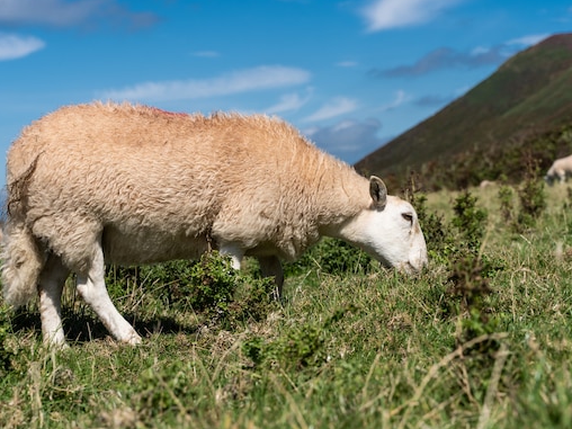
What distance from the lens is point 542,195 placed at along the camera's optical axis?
11.8 meters

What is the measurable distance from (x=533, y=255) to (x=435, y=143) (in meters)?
68.9

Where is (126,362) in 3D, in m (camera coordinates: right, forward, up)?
(-1.12, 5.05, -1.04)

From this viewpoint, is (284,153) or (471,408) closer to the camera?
(471,408)

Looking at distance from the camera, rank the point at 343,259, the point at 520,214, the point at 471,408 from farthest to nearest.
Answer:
the point at 520,214
the point at 343,259
the point at 471,408

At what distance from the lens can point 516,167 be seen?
26025mm

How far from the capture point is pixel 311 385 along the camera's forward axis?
3.44 m

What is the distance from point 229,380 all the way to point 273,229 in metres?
2.50

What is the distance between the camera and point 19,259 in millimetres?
5962

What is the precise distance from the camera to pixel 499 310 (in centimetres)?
503

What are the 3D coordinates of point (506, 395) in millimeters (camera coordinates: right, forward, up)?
(940, 3089, -775)

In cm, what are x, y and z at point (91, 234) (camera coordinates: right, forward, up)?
(-156, 573, -16)

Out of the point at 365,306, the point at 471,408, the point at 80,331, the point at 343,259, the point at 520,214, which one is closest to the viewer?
the point at 471,408

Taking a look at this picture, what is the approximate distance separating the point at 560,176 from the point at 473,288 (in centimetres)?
2426

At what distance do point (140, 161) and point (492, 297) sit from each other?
2899 mm

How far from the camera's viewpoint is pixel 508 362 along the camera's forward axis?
3.49m

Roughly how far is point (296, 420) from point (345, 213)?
13.2 ft

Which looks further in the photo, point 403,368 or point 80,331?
point 80,331

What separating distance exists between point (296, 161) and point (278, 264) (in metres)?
1.12

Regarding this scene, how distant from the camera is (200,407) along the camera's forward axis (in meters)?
3.41

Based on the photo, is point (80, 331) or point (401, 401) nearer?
point (401, 401)

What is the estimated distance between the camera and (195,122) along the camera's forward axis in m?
6.23

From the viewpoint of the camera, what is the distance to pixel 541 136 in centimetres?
3561
